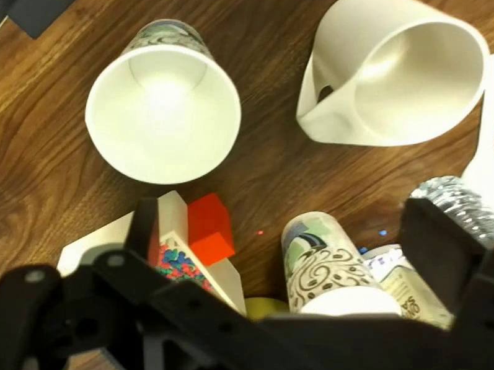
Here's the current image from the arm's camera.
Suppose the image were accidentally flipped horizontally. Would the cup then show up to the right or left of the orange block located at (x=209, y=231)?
left
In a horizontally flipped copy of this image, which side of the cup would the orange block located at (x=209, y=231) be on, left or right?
right
